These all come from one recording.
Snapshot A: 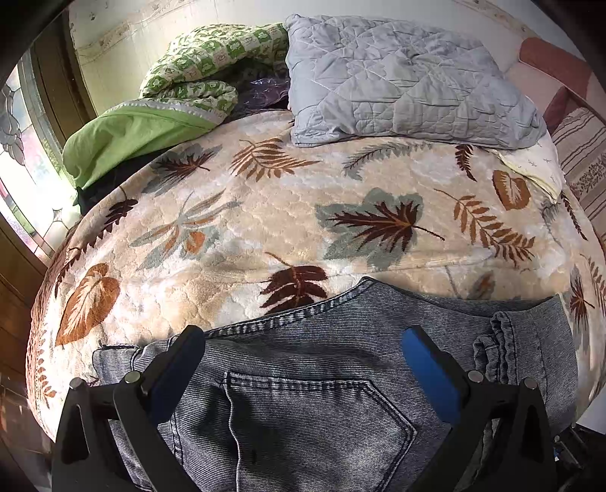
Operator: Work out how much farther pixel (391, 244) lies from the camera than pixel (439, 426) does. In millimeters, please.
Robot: About 124 mm
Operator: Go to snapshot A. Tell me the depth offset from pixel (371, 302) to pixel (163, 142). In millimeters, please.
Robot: About 179 mm
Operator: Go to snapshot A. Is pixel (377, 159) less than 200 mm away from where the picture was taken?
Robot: No
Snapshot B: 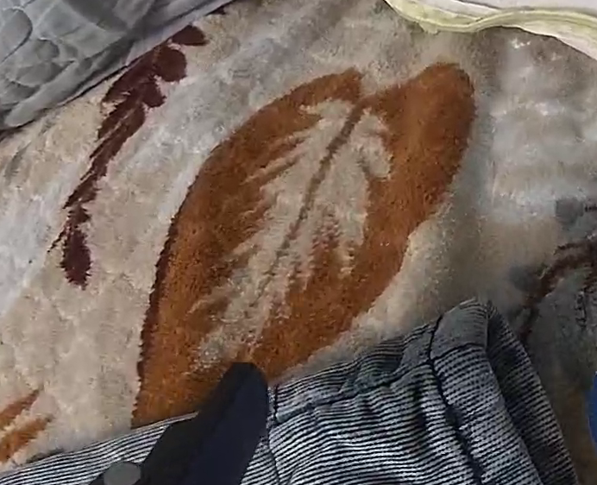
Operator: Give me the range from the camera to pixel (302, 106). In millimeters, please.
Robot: About 218 mm
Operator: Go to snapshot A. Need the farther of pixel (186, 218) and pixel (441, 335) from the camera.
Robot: Pixel (186, 218)
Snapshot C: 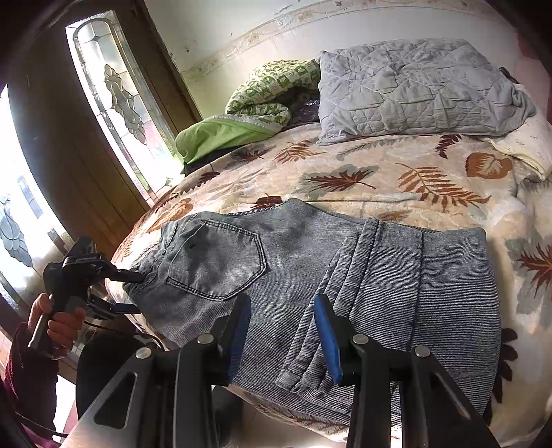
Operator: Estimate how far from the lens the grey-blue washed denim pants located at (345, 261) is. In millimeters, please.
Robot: About 200 mm
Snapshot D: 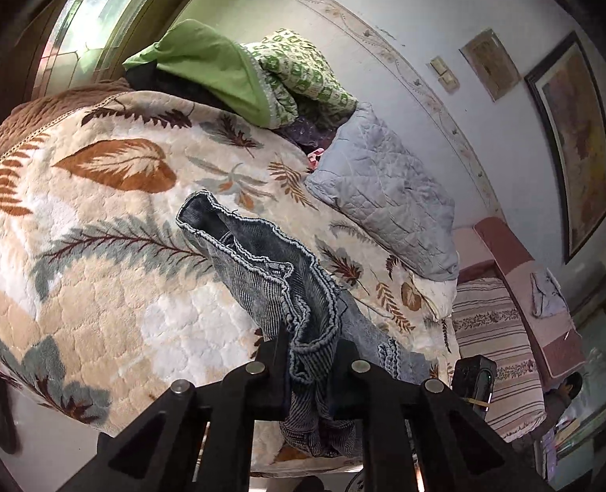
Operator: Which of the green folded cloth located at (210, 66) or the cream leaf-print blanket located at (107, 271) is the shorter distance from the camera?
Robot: The cream leaf-print blanket
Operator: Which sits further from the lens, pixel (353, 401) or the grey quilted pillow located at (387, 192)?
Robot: The grey quilted pillow located at (387, 192)
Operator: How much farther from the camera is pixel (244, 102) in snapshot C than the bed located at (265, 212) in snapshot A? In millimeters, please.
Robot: 326 mm
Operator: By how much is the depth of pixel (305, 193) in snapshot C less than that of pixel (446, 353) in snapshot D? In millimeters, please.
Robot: 290 mm
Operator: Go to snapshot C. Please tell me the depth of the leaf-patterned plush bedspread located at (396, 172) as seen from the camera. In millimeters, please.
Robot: About 320 mm
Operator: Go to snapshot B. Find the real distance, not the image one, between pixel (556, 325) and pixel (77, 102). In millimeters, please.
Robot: About 273 mm
